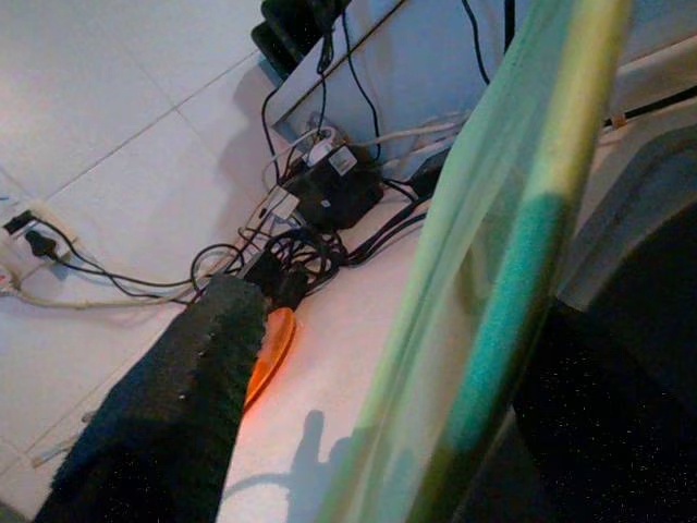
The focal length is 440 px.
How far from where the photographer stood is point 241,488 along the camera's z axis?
327 mm

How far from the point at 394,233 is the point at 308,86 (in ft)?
1.04

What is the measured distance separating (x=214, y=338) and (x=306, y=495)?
245 millimetres

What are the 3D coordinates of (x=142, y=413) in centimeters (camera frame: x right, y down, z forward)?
(-2.9, 2.2, 5.9)

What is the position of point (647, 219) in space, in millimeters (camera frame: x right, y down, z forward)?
(188, -23, 273)

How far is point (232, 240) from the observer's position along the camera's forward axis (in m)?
0.83

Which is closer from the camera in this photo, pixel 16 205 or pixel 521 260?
pixel 521 260

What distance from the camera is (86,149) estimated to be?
72.4 cm

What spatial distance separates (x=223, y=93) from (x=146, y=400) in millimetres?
861

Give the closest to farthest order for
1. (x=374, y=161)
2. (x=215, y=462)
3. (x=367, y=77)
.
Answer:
(x=215, y=462) → (x=367, y=77) → (x=374, y=161)

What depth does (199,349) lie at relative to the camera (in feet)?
0.23

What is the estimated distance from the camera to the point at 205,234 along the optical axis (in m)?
0.81

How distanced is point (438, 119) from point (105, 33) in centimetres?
60.0

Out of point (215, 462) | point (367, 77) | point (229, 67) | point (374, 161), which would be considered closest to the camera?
point (215, 462)

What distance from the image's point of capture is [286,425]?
14.00 inches

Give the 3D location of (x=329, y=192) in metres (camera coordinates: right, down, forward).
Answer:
(-0.032, -0.100, 0.677)

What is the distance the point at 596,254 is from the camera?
10.94 inches

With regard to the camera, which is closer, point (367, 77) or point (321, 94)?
point (367, 77)

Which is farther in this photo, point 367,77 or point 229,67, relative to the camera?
point 229,67

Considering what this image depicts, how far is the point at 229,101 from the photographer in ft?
2.73

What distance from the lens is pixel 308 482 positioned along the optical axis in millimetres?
283

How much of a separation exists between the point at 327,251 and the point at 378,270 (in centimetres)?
12.1

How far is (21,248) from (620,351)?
0.82m
